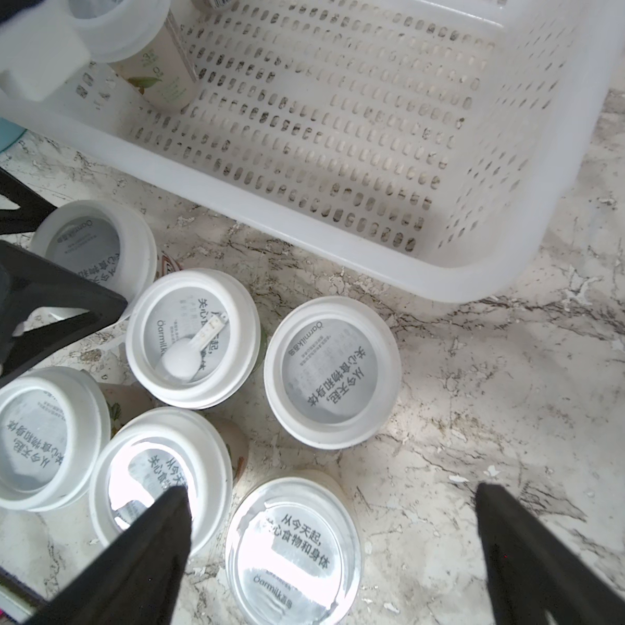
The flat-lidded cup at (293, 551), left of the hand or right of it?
left
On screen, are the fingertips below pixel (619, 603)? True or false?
False.
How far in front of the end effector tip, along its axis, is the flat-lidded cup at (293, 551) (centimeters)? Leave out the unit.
4.5
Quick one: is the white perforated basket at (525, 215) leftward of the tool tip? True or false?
False.
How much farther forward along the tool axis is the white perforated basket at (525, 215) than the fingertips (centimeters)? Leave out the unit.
8.5
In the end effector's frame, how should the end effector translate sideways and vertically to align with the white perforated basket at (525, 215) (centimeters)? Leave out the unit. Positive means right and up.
(8.2, 5.5)
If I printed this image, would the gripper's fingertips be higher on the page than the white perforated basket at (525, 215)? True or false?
False.
